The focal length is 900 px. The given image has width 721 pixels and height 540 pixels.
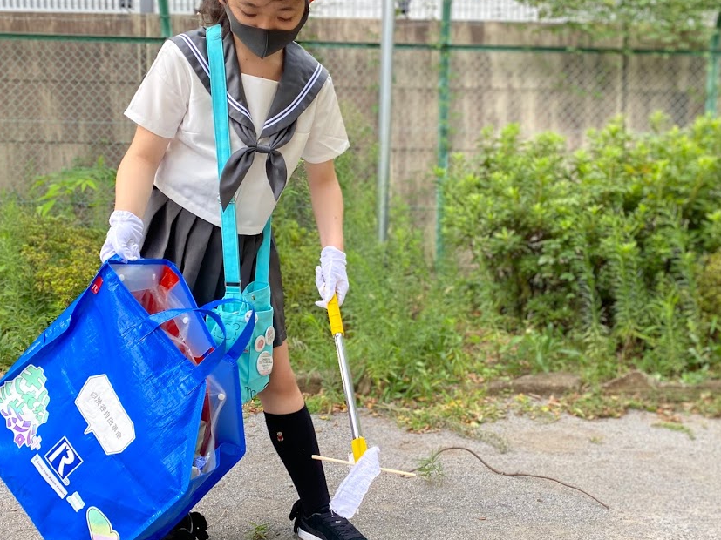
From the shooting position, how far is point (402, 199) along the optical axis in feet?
20.4

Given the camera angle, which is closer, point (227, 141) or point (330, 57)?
point (227, 141)

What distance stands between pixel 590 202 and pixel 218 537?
9.82 feet

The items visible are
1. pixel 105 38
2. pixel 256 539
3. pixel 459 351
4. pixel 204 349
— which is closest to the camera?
pixel 204 349

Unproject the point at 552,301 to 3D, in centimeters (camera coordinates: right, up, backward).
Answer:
(110, -18, -513)

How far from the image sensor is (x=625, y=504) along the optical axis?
3.25 m

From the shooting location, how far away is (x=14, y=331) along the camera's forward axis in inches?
179

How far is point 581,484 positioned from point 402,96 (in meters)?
3.68

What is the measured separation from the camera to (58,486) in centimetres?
222

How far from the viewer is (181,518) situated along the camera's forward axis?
2412 mm

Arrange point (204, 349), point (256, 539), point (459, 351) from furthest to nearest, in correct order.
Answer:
1. point (459, 351)
2. point (256, 539)
3. point (204, 349)

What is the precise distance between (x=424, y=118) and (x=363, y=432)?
10.2 ft

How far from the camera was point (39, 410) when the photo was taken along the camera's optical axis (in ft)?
7.41

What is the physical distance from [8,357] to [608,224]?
3.15m

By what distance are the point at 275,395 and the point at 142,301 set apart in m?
0.56

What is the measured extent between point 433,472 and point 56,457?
67.1 inches

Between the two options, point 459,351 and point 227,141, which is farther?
point 459,351

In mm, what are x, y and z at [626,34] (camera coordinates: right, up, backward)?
(1962, 1739, -6641)

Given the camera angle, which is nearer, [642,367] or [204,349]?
[204,349]

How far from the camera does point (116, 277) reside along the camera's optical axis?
2227mm

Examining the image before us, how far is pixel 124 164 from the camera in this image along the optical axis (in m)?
2.46

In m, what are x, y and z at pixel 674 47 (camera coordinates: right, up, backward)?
(2.34, 1.66, -6.70)

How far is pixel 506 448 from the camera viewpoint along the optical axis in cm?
384
